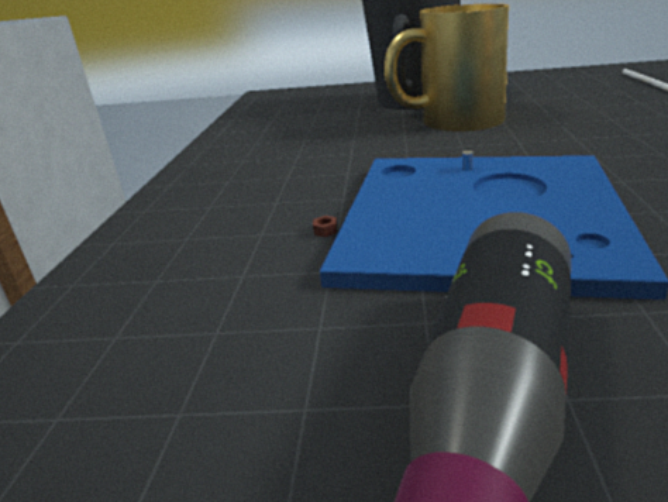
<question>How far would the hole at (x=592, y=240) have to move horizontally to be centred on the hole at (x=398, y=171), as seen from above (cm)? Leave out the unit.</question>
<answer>14.1</answer>
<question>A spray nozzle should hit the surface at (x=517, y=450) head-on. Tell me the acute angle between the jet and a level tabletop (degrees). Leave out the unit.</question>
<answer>42</answer>
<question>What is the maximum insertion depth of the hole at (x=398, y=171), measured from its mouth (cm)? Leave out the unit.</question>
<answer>0.5</answer>
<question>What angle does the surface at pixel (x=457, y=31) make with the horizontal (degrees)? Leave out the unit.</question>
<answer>90</answer>
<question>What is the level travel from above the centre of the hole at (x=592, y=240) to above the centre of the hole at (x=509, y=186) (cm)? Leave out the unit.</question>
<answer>7.5</answer>
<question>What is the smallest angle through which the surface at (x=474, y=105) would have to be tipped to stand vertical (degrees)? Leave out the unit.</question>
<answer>0</answer>
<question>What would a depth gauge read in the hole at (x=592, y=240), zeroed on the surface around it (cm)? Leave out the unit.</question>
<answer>0.3</answer>
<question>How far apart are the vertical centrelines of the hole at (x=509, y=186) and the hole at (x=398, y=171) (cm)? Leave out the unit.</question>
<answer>7.6</answer>
